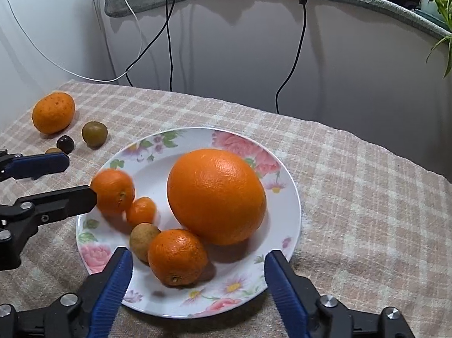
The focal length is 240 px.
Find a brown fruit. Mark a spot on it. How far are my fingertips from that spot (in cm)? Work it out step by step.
Where the fingertips would meet: at (198, 257), depth ~ 12.9 cm
Brown fruit: at (141, 236), depth ~ 16.6 cm
Forward = object depth - fingertip depth = 16.6 - 12.9 = 3.7 cm
Right of the fingertips ~ -4.0 cm
Down from the fingertips ~ -0.4 cm
Distance = sqrt(forward**2 + right**2 + down**2) = sqrt(3.7**2 + (-4.0)**2 + (-0.4)**2) = 5.5 cm
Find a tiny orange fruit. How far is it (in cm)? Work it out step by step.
Position in the image: (113, 187)
Edge pixels: (106, 169), (121, 213)
Size in the image = sqrt((121 - 106)**2 + (213 - 169)**2) = 46 px
Actual size ~ 3.7 cm
Distance from the camera = focal length * actual size / size in the image = 240 * 3.7 / 46 = 19.3 cm
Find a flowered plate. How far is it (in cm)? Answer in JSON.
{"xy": [236, 278], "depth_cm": 15.0}
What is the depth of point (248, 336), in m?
0.14
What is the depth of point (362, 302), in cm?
14.1
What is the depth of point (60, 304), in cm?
6.7
